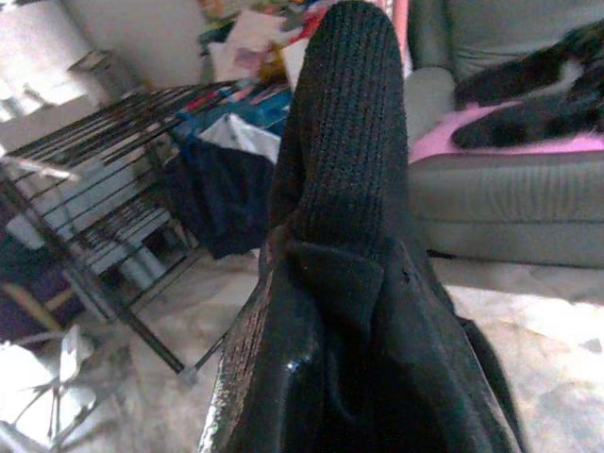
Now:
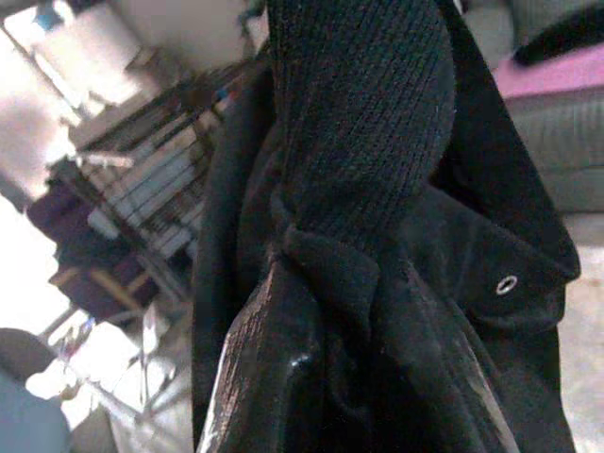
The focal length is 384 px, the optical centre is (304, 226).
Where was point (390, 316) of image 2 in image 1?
on the gripper
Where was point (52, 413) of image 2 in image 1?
out of view
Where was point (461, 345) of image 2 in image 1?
on the gripper
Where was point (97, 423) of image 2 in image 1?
out of view
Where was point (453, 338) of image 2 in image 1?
on the gripper
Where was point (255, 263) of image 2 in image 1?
hidden
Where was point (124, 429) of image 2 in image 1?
out of view
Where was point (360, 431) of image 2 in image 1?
on the gripper
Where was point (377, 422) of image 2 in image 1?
on the gripper
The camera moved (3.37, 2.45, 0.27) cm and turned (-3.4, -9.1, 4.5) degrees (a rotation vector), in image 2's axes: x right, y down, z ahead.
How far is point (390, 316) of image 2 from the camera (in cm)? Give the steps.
Match in image 1: it moves with the camera, so can't triangulate
Depth ~ 6.1 cm
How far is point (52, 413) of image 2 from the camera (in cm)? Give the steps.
Match in image 1: out of view, so can't triangulate
Depth ~ 83.8 cm
